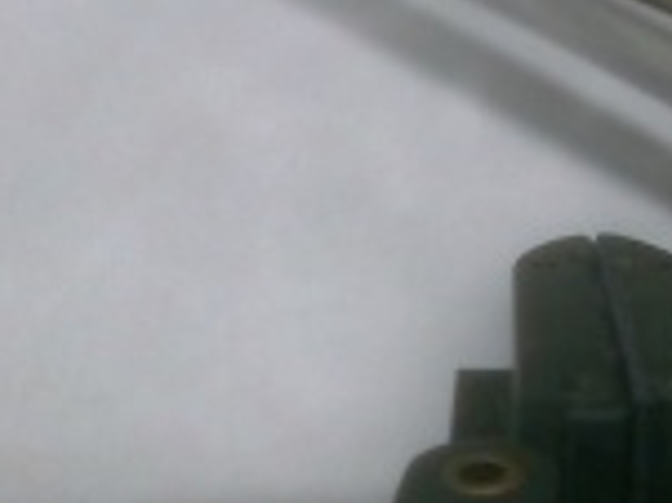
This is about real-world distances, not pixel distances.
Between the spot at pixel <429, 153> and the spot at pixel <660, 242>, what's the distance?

3.1 cm.

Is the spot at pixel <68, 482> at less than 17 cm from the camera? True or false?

True.

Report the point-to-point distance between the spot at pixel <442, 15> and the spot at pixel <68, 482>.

7.4 cm.

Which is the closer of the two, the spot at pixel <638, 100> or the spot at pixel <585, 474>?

The spot at pixel <585, 474>.

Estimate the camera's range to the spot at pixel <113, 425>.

12.0 cm.

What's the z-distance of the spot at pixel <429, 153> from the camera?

12.3 cm.

